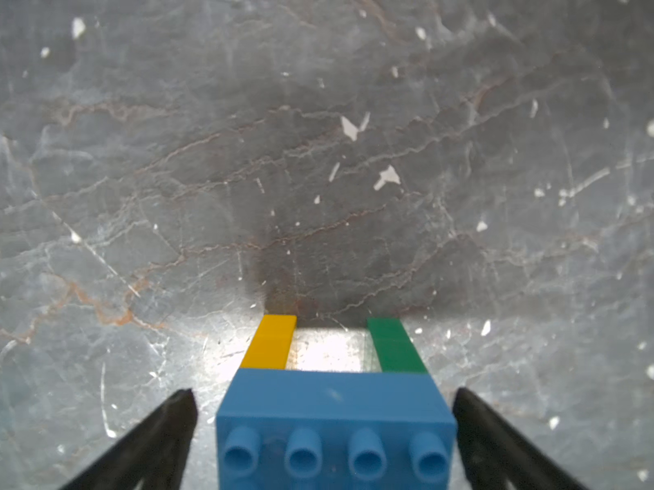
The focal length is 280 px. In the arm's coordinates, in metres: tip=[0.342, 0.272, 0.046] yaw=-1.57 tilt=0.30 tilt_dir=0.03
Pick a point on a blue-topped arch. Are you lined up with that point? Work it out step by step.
Blue-topped arch: pixel (332, 407)
Where the gripper would land: (329, 401)
Offset right in the picture ≈ 0.001 m
Offset up in the picture ≈ 0.013 m, ignoring height (the point only appears below the landing spot because of the viewpoint)
Picture right, in the arm's axes = (cos(yaw), sin(yaw)) = (cos(-1.57), sin(-1.57)) = (0.001, -1.000)
Picture up, in the arm's axes = (-sin(yaw), cos(yaw)) = (1.000, 0.001)
Move = offset right × picture right + offset up × picture up = 0.001 × (0.001, -1.000) + 0.013 × (1.000, 0.001) = (0.013, -0.001) m
Target = tip + move = (0.342, 0.272) + (0.013, -0.001) = (0.355, 0.271) m
Distance to move = √(0.013² + (-0.001)²) = 0.013 m
Lined up (within 0.02 m)? 0.013 < 0.02, so yes
